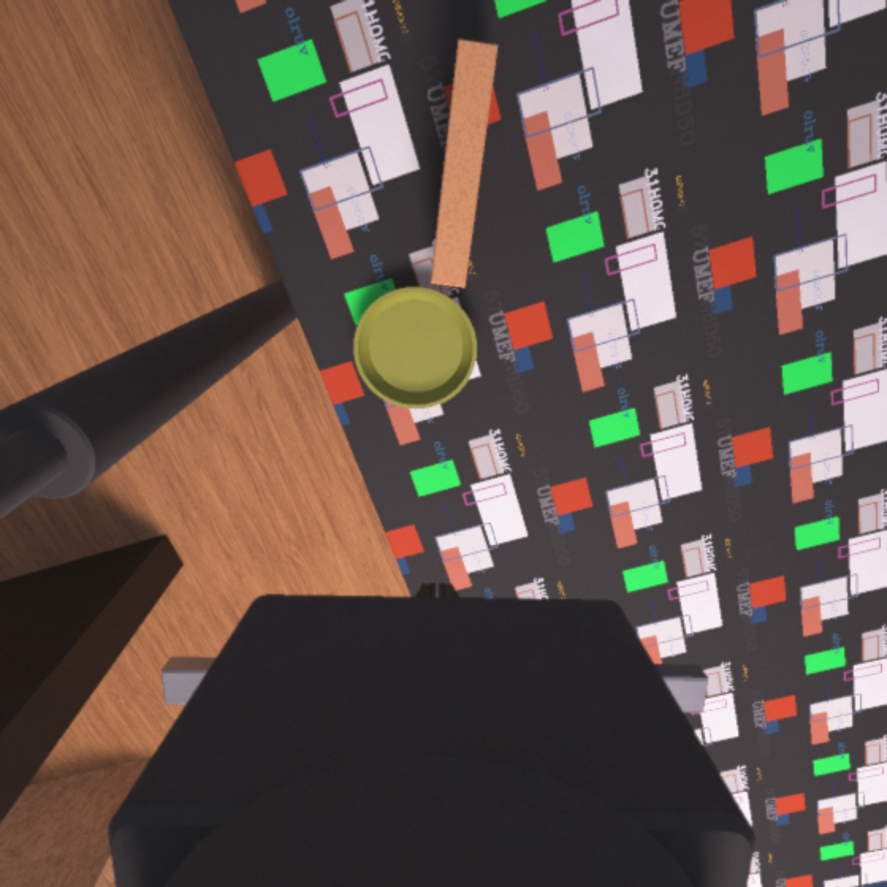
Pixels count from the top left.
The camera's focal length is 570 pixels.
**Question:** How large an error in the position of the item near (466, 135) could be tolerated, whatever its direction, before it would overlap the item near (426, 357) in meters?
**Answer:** 0.013 m

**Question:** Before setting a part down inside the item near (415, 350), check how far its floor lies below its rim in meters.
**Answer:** 0.011 m

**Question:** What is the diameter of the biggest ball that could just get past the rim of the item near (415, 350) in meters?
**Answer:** 0.092 m

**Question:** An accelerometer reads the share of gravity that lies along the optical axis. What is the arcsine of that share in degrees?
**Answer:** 67 deg

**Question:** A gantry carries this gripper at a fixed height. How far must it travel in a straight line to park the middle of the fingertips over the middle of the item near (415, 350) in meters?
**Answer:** 0.019 m

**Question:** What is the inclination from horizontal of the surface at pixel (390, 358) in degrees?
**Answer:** 0 deg

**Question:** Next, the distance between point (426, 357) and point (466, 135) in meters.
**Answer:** 0.174 m

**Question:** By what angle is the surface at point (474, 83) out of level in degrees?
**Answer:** 0 deg

